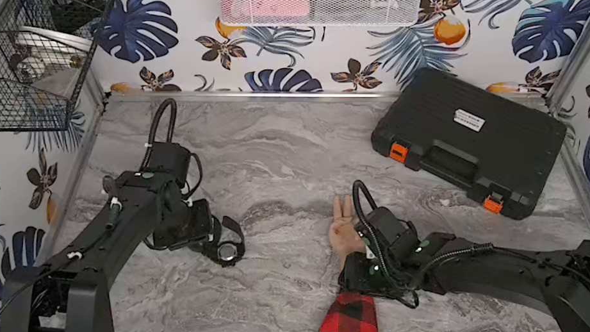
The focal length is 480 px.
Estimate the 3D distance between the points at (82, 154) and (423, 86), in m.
0.859
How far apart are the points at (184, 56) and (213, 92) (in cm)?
13.1
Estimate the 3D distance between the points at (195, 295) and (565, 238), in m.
0.760
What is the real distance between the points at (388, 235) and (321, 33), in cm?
59.0
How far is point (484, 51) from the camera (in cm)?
118.1
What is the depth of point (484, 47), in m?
1.166
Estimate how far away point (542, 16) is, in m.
1.092
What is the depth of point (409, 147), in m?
1.061
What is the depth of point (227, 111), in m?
1.221
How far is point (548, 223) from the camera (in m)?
1.010
